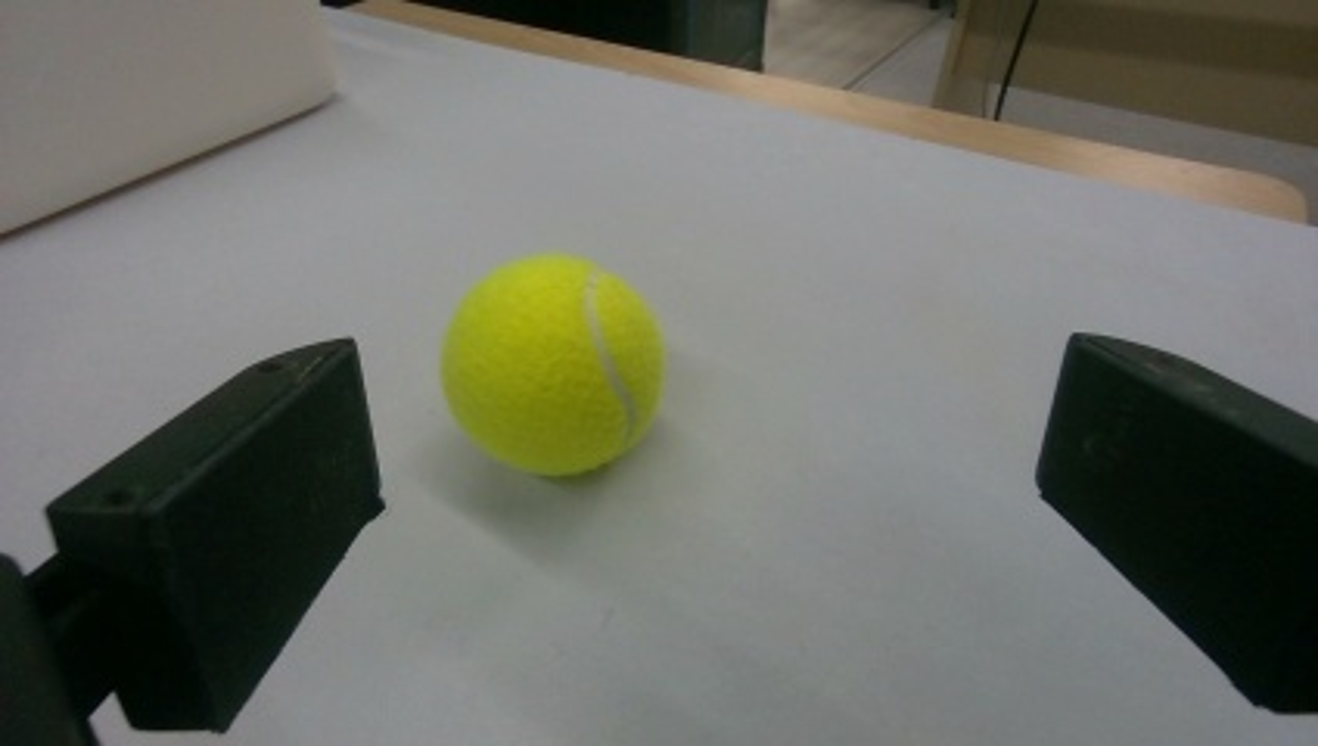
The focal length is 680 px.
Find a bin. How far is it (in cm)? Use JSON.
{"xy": [141, 94], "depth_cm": 34.5}
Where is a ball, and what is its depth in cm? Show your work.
Pixel: (554, 365)
Endpoints: (456, 316), (654, 415)
Apparent span = √((654 − 456)² + (415 − 316)²) = 221 px
Actual span ≈ 6.2 cm
Distance = focal length × actual span / apparent span = 680 × 6.2 / 221 = 19.1 cm
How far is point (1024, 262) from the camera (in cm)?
29.6
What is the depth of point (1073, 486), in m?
0.085
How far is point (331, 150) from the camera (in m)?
0.398
